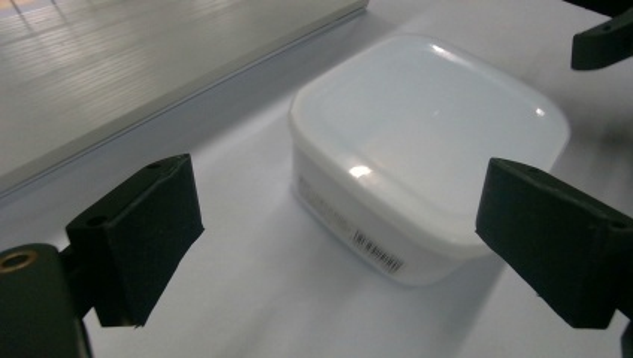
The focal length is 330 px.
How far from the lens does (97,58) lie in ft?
0.77

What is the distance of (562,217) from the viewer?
7.1cm

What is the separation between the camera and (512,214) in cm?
8.5

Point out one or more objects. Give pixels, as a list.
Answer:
- tub [426,142]

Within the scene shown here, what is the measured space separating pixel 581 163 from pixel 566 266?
0.740ft

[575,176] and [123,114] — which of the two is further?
[575,176]

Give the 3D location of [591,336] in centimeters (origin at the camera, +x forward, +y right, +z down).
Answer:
(16.5, 14.1, 8.1)

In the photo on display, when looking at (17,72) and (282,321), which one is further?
(17,72)

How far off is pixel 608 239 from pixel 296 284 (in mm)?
130

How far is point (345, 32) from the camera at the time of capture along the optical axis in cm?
31.3

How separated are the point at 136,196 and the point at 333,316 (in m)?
0.12

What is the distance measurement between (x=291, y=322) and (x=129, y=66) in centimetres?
21.0

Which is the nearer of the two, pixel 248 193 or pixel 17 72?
pixel 248 193

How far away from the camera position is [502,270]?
0.18m

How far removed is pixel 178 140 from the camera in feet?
0.70

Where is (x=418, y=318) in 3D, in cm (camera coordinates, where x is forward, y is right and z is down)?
(16.1, 5.1, 7.0)

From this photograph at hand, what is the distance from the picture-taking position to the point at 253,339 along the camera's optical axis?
0.15 metres

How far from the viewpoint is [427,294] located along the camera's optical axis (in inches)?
6.66
